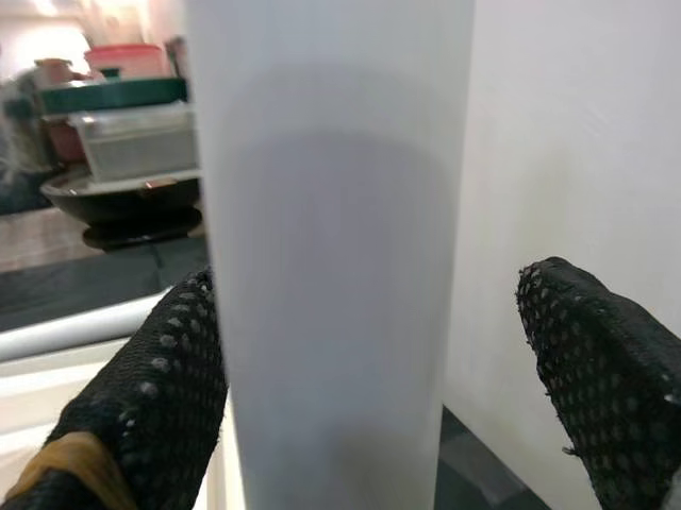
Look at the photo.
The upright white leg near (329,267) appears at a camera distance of 61 mm.
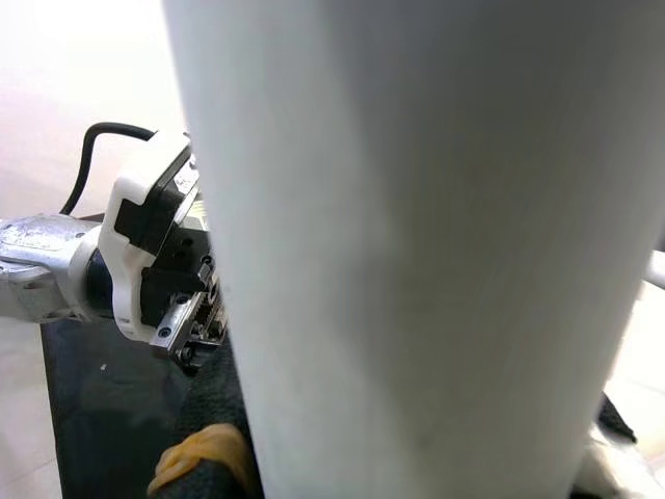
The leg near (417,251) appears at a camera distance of 45 mm.
